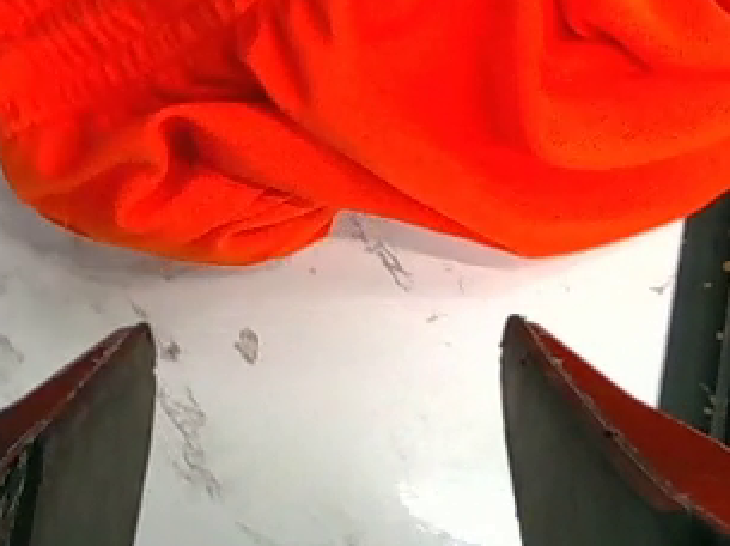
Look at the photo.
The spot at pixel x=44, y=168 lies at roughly 9.8 inches from the camera.
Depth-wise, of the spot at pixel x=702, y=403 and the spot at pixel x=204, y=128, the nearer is the spot at pixel x=204, y=128.
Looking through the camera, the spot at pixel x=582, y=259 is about 12.6 inches away.
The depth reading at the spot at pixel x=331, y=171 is 10.1 inches.
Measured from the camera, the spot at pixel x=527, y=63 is 9.9 inches away.
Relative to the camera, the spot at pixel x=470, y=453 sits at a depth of 12.4 inches.
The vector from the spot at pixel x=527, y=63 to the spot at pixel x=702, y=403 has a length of 5.7 inches.
